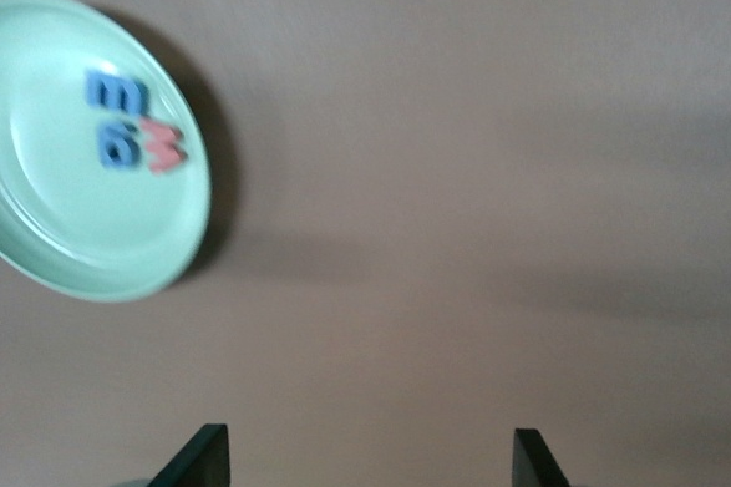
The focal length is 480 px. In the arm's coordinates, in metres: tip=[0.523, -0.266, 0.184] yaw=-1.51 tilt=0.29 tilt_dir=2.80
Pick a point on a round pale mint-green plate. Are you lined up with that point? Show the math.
Round pale mint-green plate: pixel (106, 233)
Going straight down, the gripper lands at: (417, 264)
Gap right in the picture ≈ -0.232 m
Gap up in the picture ≈ 0.021 m
Picture right, in the arm's axes = (cos(yaw), sin(yaw)) = (cos(-1.51), sin(-1.51)) = (0.061, -0.998)
Picture up, in the arm's axes = (-sin(yaw), cos(yaw)) = (0.998, 0.061)
Move = gap right · picture right + gap up · picture up = -0.232 · (0.061, -0.998) + 0.021 · (0.998, 0.061) = (0.007, 0.233) m
New position = tip + move = (0.523, -0.266) + (0.007, 0.233) = (0.530, -0.033) m
Distance to move = √(0.007² + 0.233²) = 0.233 m
Lined up (within 0.02 m)? 0.233 ≥ 0.02, so no
